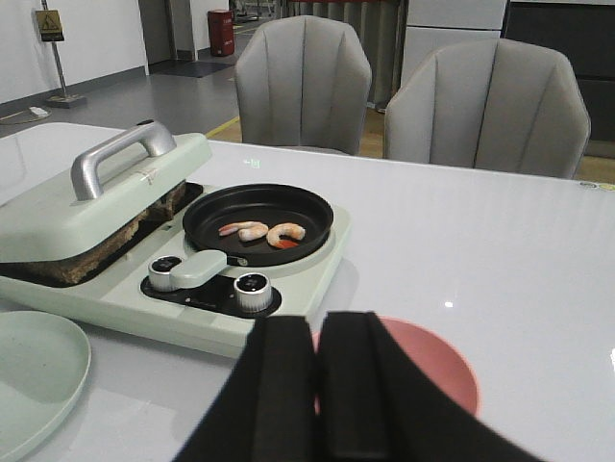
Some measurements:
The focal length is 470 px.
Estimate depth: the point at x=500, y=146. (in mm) Around 1228 mm.
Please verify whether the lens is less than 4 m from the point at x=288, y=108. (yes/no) Yes.
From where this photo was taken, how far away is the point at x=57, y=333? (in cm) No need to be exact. Around 44 cm.
